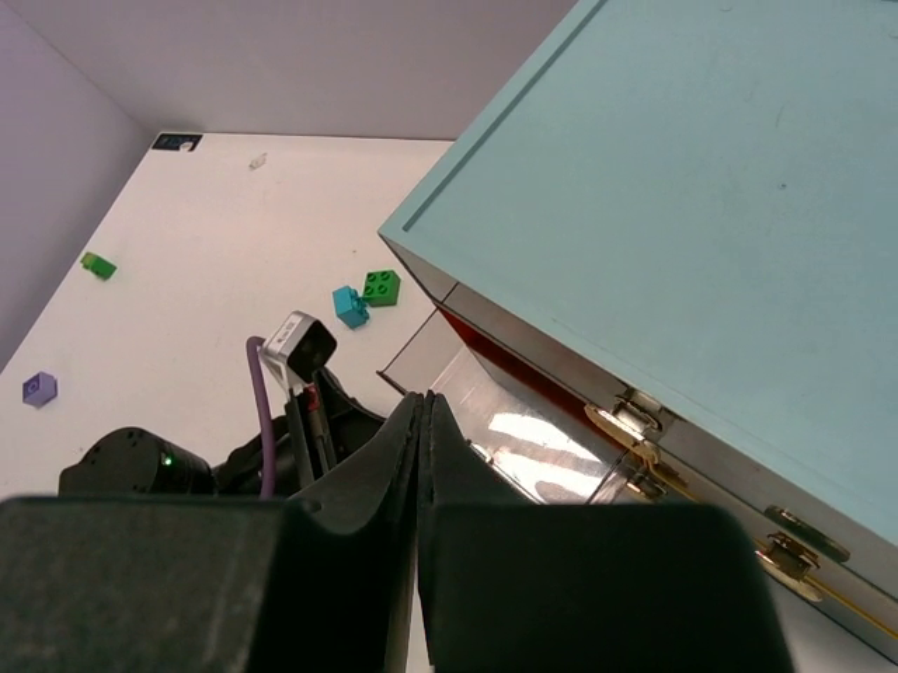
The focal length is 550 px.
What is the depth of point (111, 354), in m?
0.716
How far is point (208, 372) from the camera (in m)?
0.637
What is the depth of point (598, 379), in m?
0.252
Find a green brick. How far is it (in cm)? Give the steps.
Position in the image: (382, 283)
Edges: (364, 288), (399, 288)
Span in pixels = 399 − 364 = 35 px
Actual span ≈ 3.8 cm
Distance = focal length × actual span ÷ span in pixels = 550 × 3.8 ÷ 35 = 59.7 cm
